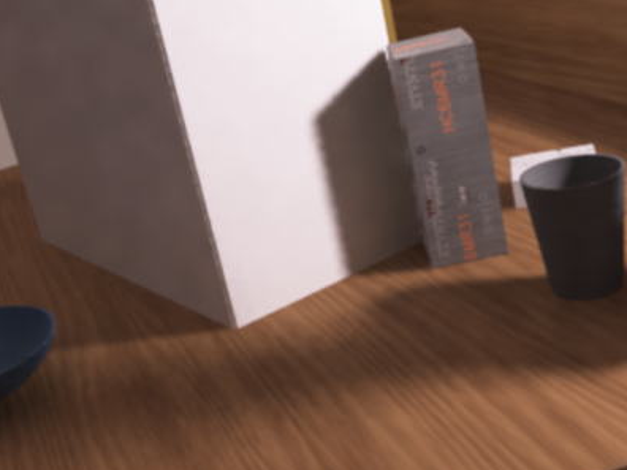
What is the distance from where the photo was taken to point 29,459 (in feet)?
2.763

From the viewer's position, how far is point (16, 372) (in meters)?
0.912

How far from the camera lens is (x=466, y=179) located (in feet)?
3.282

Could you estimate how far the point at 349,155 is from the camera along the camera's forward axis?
40.61 inches

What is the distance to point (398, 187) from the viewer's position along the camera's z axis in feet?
3.511

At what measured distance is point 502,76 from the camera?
162.7cm

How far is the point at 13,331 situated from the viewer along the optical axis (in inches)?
40.82

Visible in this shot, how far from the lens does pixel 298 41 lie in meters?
0.980

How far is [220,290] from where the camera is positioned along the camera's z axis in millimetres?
986
